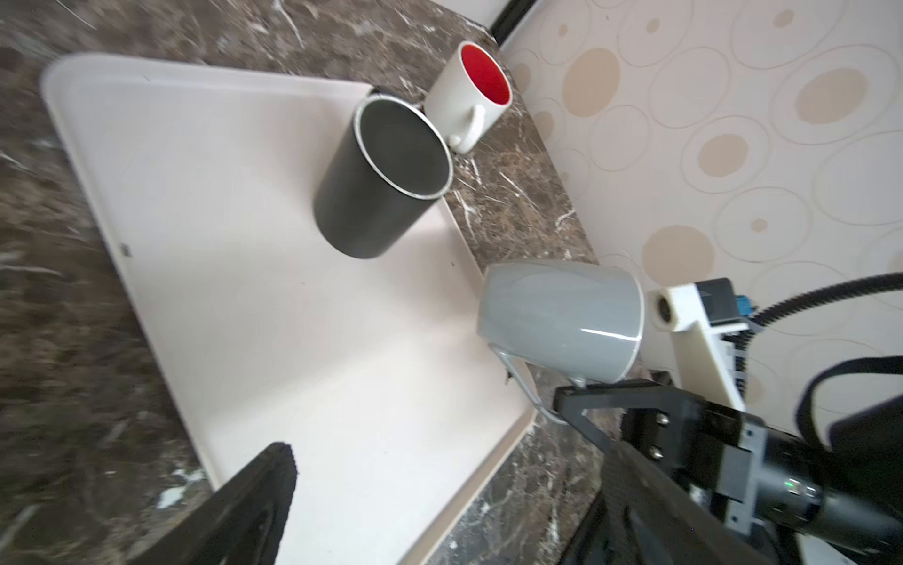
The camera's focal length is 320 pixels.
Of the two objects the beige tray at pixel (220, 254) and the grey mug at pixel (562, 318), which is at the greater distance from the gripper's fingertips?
beige tray

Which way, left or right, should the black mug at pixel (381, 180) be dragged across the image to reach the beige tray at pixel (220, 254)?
left

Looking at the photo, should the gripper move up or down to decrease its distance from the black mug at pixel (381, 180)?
up

